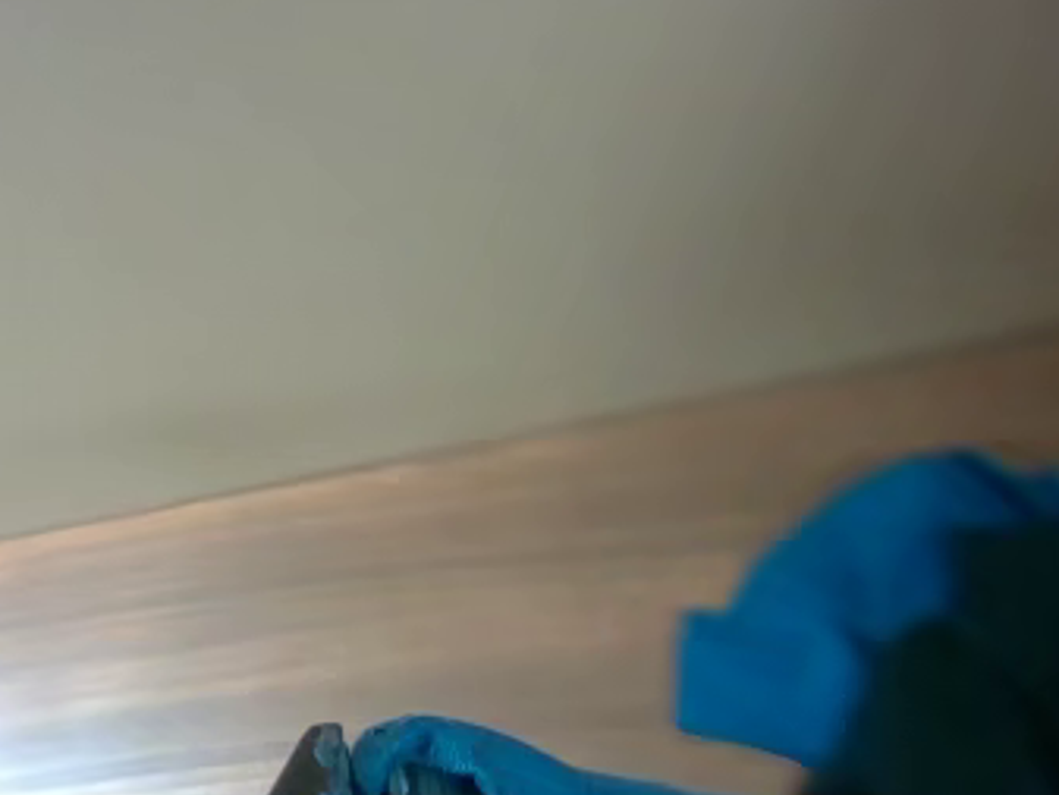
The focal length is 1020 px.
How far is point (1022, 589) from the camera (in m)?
0.578
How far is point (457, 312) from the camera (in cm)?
68.8
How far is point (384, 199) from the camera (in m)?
0.611
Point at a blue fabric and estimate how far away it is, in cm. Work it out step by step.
Position in the image: (850, 579)
Opposite edges: (705, 736), (992, 459)
Apparent span = √((992 - 705)² + (736 - 459)²) = 399 px
Actual span ≈ 24.5 cm
Depth = focal length × actual span / apparent span = 1020 × 24.5 / 399 = 62.6 cm
